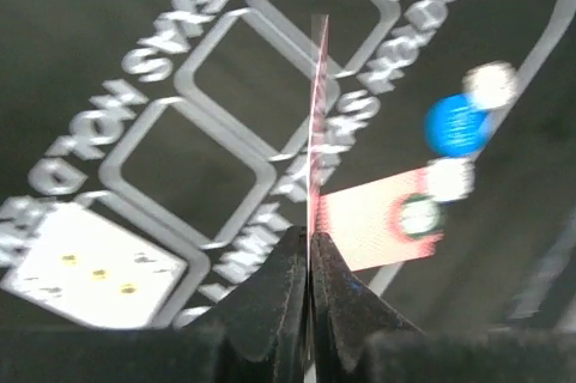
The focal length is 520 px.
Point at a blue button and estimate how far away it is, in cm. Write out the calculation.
Location: (454, 122)
Edge pixels: (456, 95), (456, 156)
Size in the image = 156 − 95 = 61 px
Real size ≈ 5.0 cm
Distance from the camera = focal length × real size / size in the image = 520 × 5.0 / 61 = 42.6 cm
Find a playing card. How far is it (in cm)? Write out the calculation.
Location: (95, 272)
Edge pixels: (34, 243), (158, 308)
Size in the image = √((158 − 34)² + (308 − 243)²) = 140 px
Real size ≈ 9.1 cm
Distance from the camera = focal length × real size / size in the image = 520 × 9.1 / 140 = 33.8 cm
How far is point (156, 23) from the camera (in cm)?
34.1
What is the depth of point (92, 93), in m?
0.332
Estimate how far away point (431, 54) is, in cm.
41.1
